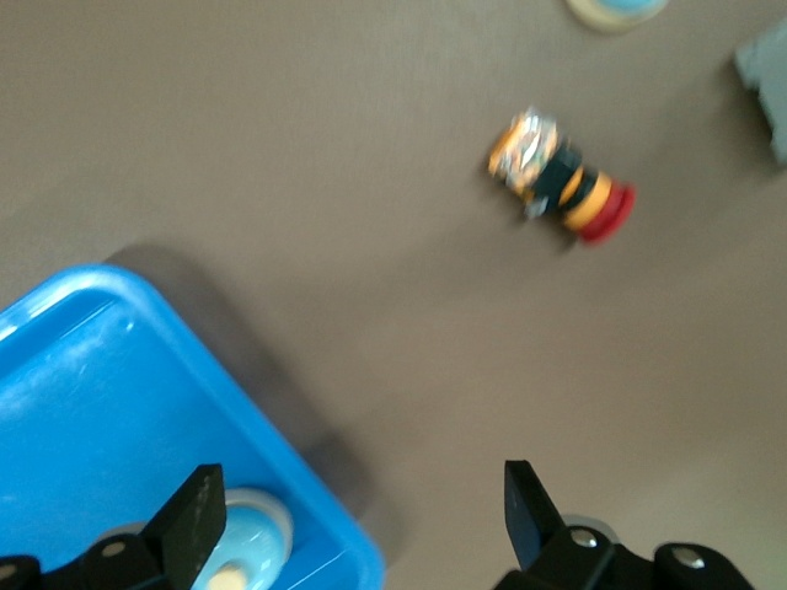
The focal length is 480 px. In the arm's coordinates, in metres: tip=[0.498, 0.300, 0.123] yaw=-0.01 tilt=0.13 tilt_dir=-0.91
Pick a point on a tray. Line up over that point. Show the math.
Tray: pixel (160, 418)
Spot straight below the gripper: (359, 350)
Offset right in the picture ≈ -0.119 m
Offset up in the picture ≈ -0.036 m
Picture right, in the arm's axes = (cos(yaw), sin(yaw)) = (cos(-0.01), sin(-0.01)) = (1.000, -0.010)
Picture up, in the arm's axes = (-sin(yaw), cos(yaw)) = (0.010, 1.000)
Move = offset right × picture right + offset up × picture up = -0.119 × (1.000, -0.010) + (-0.036) × (0.010, 1.000) = (-0.119, -0.035) m
Goal = tip + move = (0.498, 0.300) + (-0.119, -0.035) = (0.379, 0.265) m
Length of the move = √((-0.119)² + (-0.035)²) = 0.124 m
Lined up before the move (within 0.02 m)? 0.124 ≥ 0.02, so no
